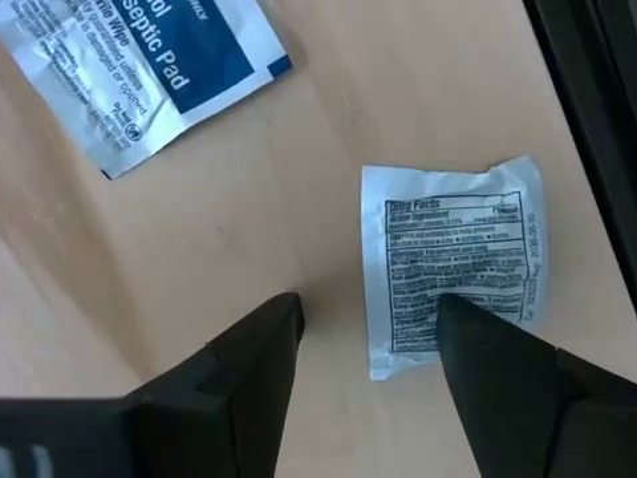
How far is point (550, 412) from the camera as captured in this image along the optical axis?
0.06 meters

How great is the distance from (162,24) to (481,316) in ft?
0.30

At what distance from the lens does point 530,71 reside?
97 millimetres

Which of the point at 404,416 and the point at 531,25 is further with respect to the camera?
the point at 404,416

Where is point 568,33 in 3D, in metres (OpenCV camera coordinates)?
(0.056, -0.046, 0.095)

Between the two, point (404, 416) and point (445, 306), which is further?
point (404, 416)

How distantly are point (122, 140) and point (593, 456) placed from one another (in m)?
0.11

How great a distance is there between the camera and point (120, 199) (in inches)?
4.11

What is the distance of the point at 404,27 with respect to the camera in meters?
0.10

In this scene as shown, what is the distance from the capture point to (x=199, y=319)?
0.11 m

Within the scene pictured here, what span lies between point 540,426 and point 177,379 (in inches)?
2.17

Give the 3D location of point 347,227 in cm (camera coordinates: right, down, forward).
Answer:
(0.7, -0.3, 10.6)

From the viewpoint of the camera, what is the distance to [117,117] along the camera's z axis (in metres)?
0.10

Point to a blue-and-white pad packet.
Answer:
(133, 67)

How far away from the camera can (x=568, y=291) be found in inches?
4.34

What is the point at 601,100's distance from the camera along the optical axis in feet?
0.32

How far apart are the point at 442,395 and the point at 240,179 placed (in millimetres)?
79
